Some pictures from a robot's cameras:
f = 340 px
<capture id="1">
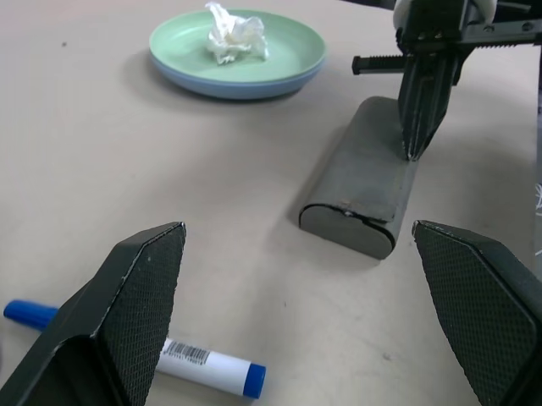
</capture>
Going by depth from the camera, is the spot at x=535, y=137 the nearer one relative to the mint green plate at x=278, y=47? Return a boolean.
True
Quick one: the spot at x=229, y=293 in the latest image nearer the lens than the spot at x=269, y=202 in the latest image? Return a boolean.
True
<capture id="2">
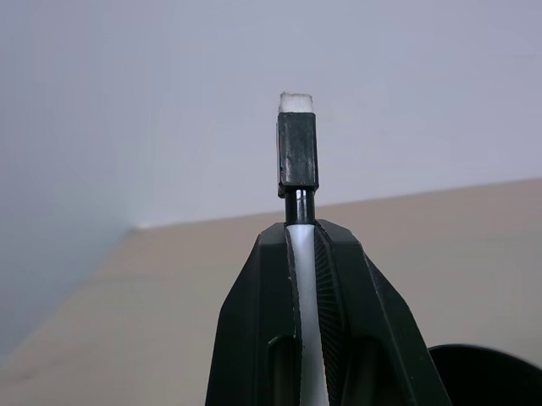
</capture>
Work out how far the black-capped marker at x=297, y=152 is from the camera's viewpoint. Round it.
Around 11 cm.
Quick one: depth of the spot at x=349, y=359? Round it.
Around 6 cm.
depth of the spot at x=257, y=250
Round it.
Around 8 cm.
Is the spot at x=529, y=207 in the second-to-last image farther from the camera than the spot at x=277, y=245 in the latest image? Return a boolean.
True
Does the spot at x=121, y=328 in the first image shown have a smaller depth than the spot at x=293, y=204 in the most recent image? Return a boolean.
True
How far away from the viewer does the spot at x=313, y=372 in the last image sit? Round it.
Around 8 cm.
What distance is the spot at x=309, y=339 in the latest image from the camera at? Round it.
Around 8 cm.
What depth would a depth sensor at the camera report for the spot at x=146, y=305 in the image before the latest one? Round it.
Around 7 cm.
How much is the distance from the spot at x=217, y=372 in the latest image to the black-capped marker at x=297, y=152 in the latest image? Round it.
Around 7 cm.
